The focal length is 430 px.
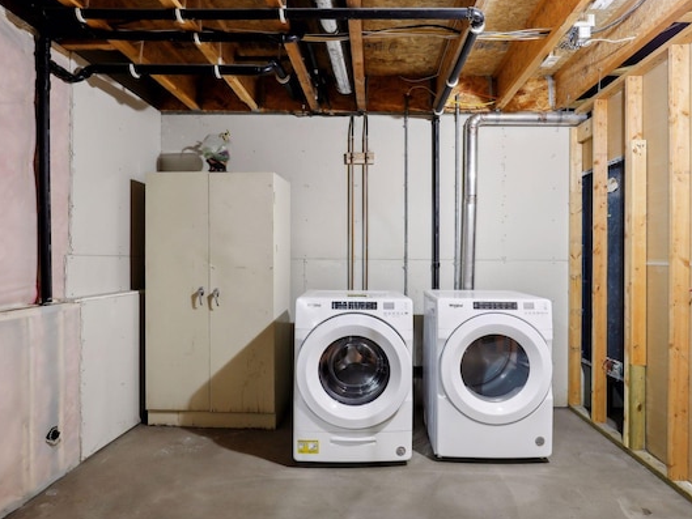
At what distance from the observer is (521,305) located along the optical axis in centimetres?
230

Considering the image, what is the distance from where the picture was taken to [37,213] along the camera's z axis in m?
2.21

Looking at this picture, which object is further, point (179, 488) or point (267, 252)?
point (267, 252)

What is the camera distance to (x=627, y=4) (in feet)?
7.14

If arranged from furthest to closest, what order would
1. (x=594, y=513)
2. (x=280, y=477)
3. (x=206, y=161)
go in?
(x=206, y=161) → (x=280, y=477) → (x=594, y=513)

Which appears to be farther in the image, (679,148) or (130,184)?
(130,184)

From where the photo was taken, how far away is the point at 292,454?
8.12 ft

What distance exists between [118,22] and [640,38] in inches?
107

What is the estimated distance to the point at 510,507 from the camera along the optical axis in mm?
1918

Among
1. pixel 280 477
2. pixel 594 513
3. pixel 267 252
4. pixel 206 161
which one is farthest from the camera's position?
pixel 206 161

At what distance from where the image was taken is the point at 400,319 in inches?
90.4

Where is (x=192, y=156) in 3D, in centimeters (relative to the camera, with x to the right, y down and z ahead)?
(-118, -80, 340)

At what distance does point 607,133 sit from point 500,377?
1780 millimetres

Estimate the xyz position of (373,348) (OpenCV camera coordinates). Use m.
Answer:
(0.16, 0.50, 2.41)

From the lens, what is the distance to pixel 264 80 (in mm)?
3335

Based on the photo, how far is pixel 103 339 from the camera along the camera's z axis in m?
2.58

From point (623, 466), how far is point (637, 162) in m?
1.70

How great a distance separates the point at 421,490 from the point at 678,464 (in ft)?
4.22

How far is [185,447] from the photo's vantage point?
8.53ft

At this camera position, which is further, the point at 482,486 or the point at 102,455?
the point at 102,455

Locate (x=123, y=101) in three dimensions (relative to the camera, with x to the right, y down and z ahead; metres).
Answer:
(-1.46, -1.05, 2.93)

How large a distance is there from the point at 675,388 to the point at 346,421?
1.67 m

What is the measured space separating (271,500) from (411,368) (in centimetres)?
93
